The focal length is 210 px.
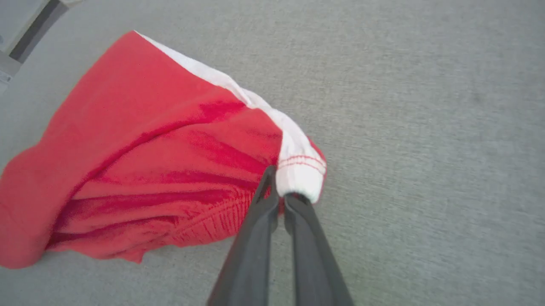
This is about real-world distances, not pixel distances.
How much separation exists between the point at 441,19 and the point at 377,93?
8.9 cm

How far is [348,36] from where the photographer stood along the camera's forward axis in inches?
6.94

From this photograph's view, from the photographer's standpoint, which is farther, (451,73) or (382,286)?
(451,73)

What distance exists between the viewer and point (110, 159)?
0.519ft

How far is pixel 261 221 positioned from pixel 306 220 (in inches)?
0.60

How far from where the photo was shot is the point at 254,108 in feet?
0.477

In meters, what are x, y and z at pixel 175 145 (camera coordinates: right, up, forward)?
(-0.070, 0.005, 0.152)

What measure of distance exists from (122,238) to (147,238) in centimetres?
2.0

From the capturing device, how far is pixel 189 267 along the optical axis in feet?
0.481

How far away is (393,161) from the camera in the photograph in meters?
0.132

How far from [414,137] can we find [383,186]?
0.039 meters

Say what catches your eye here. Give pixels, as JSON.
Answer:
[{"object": "white band", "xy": [294, 170]}]

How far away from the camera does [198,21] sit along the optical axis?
9.37 inches

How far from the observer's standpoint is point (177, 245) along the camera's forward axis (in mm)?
144

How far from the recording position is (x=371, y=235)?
4.85 inches

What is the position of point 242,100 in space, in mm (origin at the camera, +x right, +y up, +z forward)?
(-22, 38, 154)

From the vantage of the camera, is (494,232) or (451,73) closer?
(494,232)
